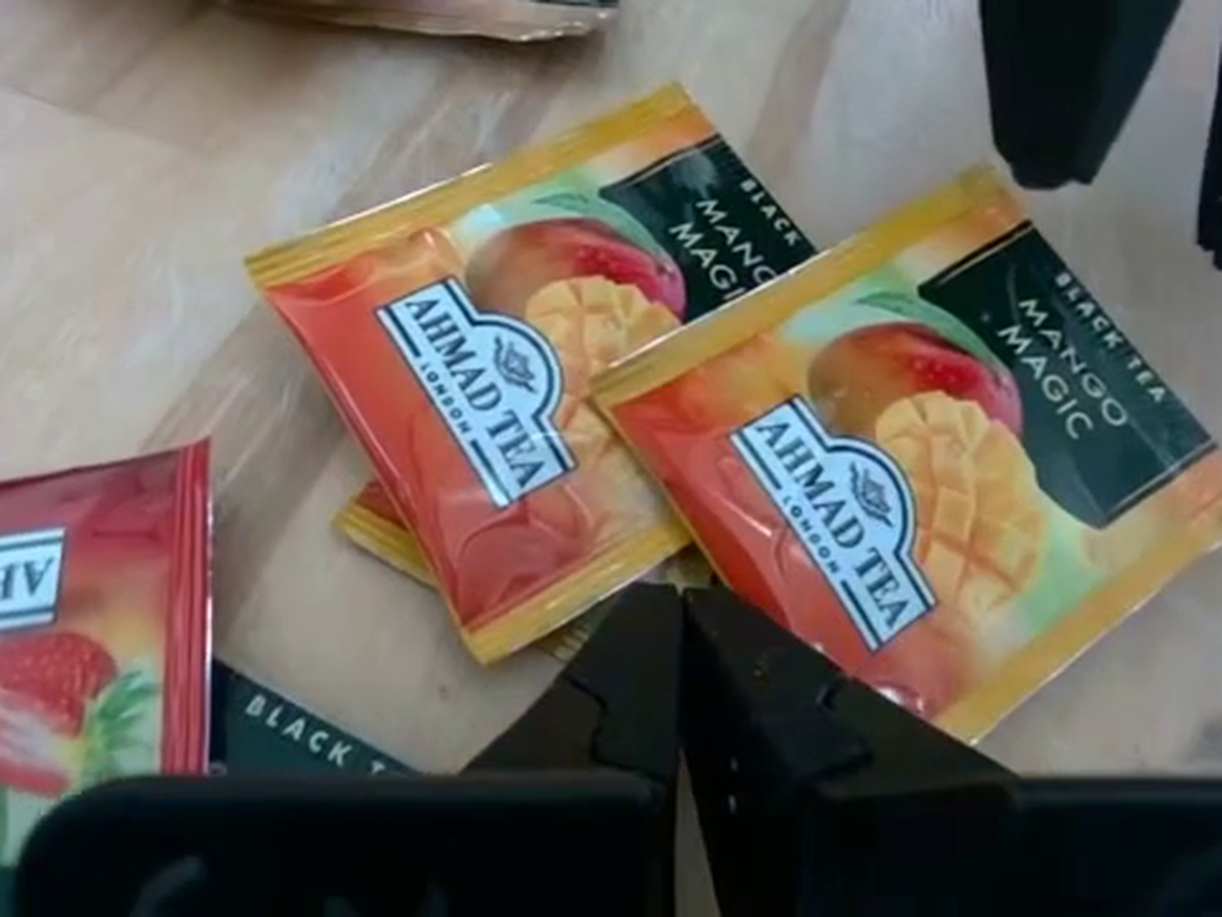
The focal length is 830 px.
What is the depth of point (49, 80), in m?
0.141
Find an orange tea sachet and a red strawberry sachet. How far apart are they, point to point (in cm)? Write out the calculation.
Orange tea sachet: at (943, 475), depth ~ 10.5 cm
Red strawberry sachet: at (6, 607), depth ~ 9.1 cm
Offset across the image ~ 11.0 cm
Depth offset = 10.5 - 9.1 = 1.4 cm
Straight-line distance = sqrt(offset across the image**2 + depth offset**2) = sqrt(11.0**2 + 1.4**2) = 11.1 cm
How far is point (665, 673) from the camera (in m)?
0.077
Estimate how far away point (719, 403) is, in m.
0.106
